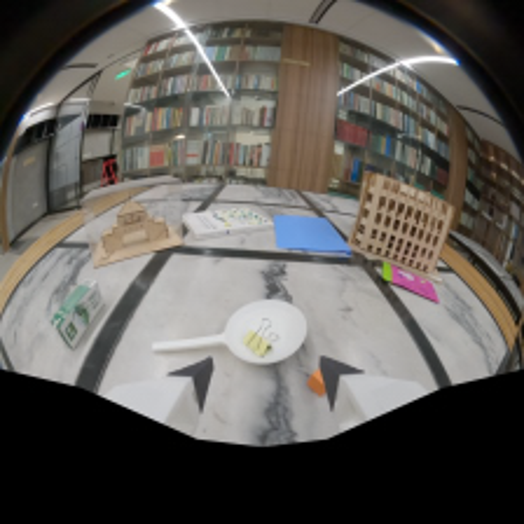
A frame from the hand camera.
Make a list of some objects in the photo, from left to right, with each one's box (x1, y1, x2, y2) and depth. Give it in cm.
1. wooden building model: [103, 201, 168, 255]; 46.7 cm
2. white pan: [152, 299, 306, 365]; 29.7 cm
3. white book: [182, 208, 274, 239]; 68.4 cm
4. white book: [185, 140, 204, 166]; 200.3 cm
5. yellow binder clip: [243, 318, 278, 358]; 26.5 cm
6. blue folder: [274, 215, 351, 255]; 67.9 cm
7. orange block: [306, 370, 325, 395]; 21.4 cm
8. wooden building model: [349, 173, 454, 278]; 54.2 cm
9. pink notebook: [384, 262, 440, 302]; 50.2 cm

